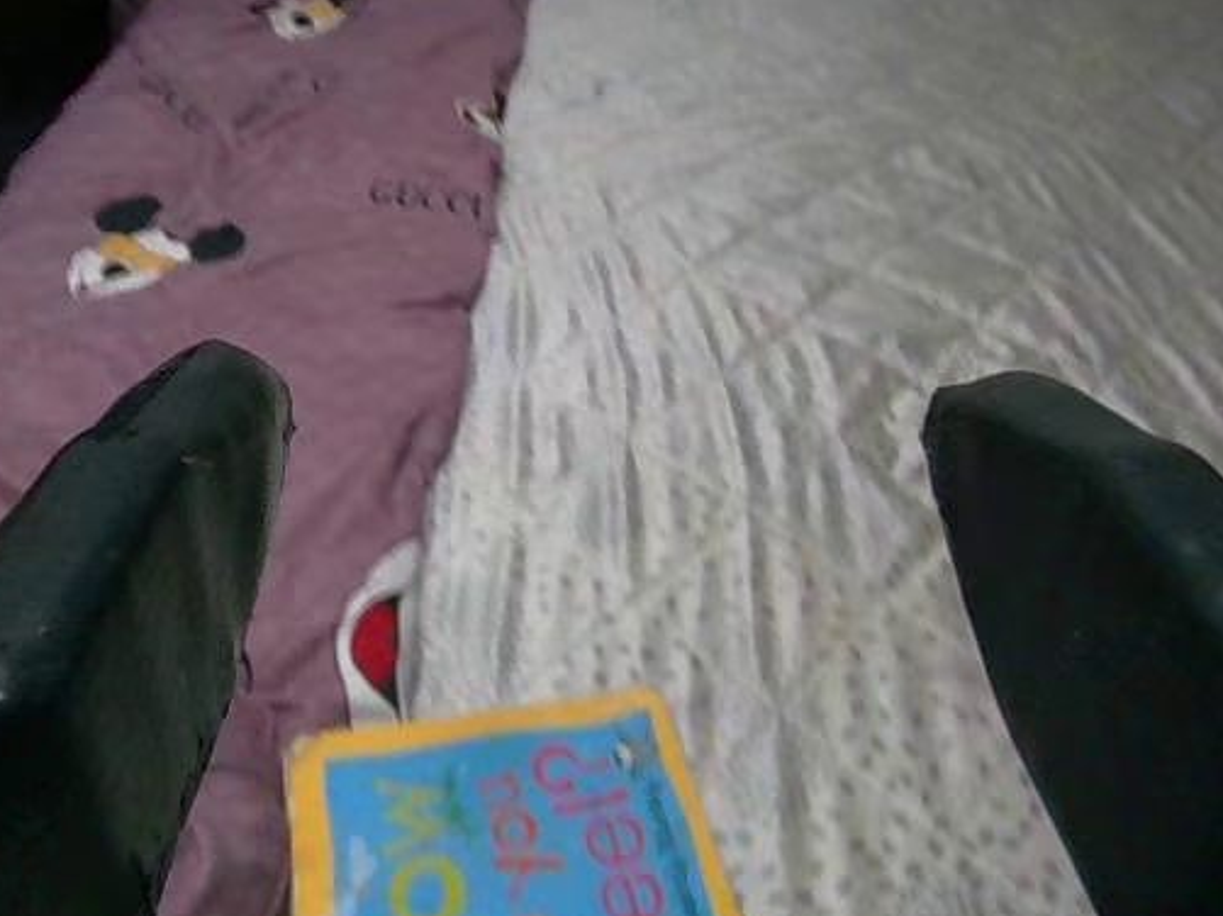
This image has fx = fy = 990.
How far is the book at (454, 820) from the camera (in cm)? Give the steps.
Physical size ≈ 19.0 cm
Endpoints: (291, 820), (705, 820)
Apparent size = 705 − 291 = 414 px
Distance from the camera = focal length × physical size ÷ apparent size = 990 × 19.0 ÷ 414 = 45.4 cm
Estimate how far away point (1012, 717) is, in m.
0.088
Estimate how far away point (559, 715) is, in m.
0.500
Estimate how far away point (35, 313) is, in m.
0.732
